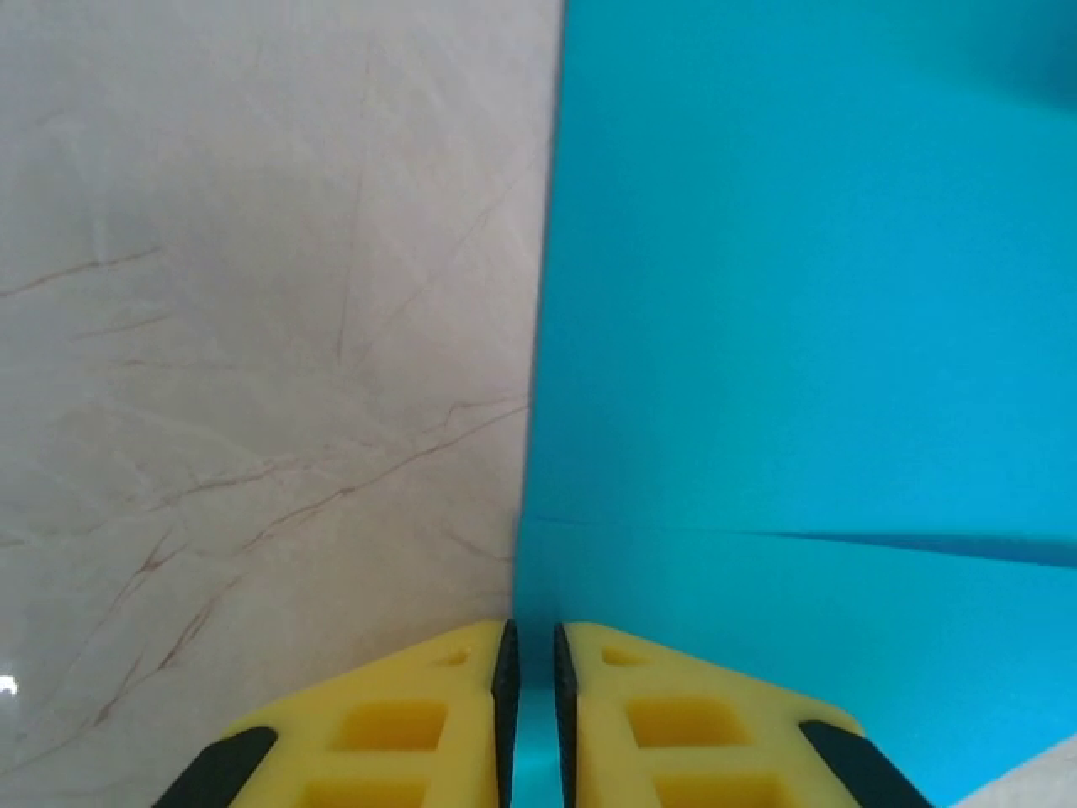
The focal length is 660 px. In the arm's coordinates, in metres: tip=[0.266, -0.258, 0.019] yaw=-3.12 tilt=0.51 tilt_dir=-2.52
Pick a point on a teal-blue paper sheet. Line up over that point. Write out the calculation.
Teal-blue paper sheet: at (810, 318)
Going straight down, the gripper lands at: (526, 647)
Offset right in the image: about 0.044 m
Offset up in the image: about 0.046 m
Image right, in the arm's axes = (cos(yaw), sin(yaw)) = (cos(-3.12), sin(-3.12)) = (-1.000, -0.022)
Image up, in the arm's axes = (-sin(yaw), cos(yaw)) = (0.022, -1.000)
Move = offset right * image right + offset up * image up = 0.044 * (-1.000, -0.022) + 0.046 * (0.022, -1.000) = (-0.043, -0.047) m
Target = tip + move = (0.266, -0.258) + (-0.043, -0.047) = (0.223, -0.305) m
Distance to move = sqrt((-0.043)^2 + (-0.047)^2) = 0.064 m
Lined up before the move (within 0.02 m)? 0.064 >= 0.02, so no
